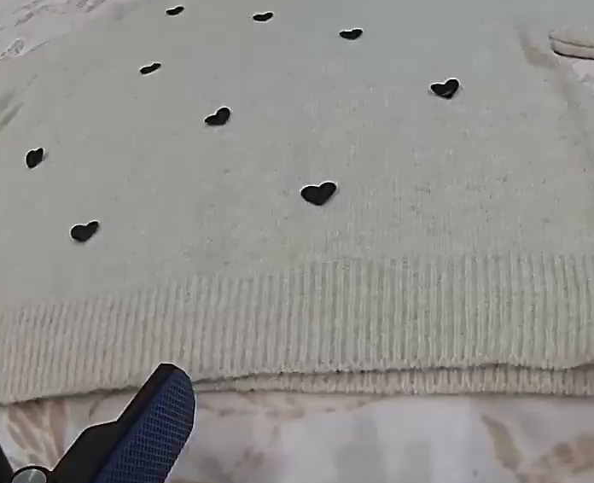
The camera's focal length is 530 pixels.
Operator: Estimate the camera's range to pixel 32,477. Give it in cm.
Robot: 7.9 cm.
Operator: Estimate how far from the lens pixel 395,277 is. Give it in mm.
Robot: 256 mm.
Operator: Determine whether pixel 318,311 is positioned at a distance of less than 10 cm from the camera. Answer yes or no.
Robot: No.
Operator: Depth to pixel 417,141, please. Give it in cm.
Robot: 32.3 cm.
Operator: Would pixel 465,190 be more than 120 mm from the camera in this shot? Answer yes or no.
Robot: Yes.
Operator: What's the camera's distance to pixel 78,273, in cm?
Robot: 30.0 cm.
